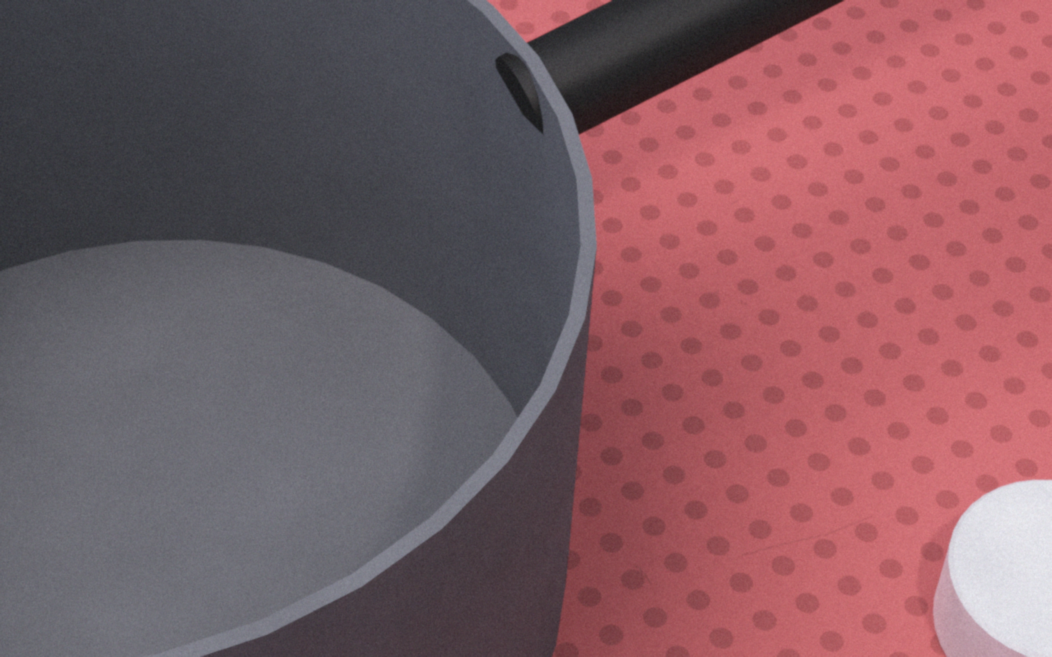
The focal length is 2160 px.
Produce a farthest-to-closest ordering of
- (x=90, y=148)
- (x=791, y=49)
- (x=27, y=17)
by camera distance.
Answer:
(x=791, y=49), (x=90, y=148), (x=27, y=17)

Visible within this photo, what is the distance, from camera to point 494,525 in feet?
1.246

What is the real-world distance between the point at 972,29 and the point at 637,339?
0.149 m

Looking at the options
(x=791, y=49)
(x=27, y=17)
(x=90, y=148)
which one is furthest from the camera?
(x=791, y=49)

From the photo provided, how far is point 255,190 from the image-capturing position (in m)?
0.531

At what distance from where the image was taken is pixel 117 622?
477 mm

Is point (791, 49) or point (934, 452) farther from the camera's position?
point (791, 49)

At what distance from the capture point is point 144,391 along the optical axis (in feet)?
1.698

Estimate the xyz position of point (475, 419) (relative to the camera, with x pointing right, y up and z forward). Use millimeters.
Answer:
(-12, -22, 513)

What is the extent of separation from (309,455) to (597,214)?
0.348ft

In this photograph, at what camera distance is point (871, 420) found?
519 millimetres

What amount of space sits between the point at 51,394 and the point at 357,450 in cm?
7.6

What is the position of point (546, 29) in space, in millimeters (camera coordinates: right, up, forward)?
(6, 84, 605)

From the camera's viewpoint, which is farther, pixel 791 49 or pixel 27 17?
pixel 791 49

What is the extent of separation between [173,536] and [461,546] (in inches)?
5.44

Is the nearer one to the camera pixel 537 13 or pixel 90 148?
pixel 90 148

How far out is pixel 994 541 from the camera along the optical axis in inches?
18.47

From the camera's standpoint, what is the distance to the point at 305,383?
1.704ft

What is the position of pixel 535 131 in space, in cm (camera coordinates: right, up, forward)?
(0.2, 4.0, 43.8)

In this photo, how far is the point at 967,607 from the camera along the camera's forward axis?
0.459 m

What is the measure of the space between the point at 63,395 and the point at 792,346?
0.178 m

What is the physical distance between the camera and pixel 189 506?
0.497 m

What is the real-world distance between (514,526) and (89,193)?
0.189 m
